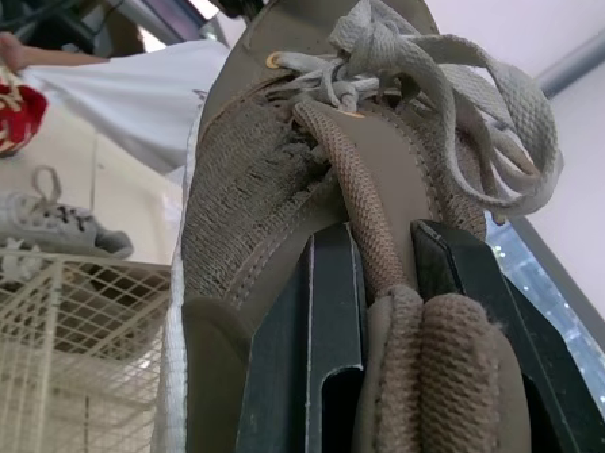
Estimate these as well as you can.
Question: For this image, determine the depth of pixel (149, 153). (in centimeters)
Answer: Approximately 94 centimetres.

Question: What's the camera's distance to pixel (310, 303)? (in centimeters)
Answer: Pixel (310, 303) sits about 7 centimetres away.

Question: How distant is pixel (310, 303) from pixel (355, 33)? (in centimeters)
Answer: Around 7 centimetres, point to point.

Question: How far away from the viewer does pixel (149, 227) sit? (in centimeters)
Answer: Around 66 centimetres.

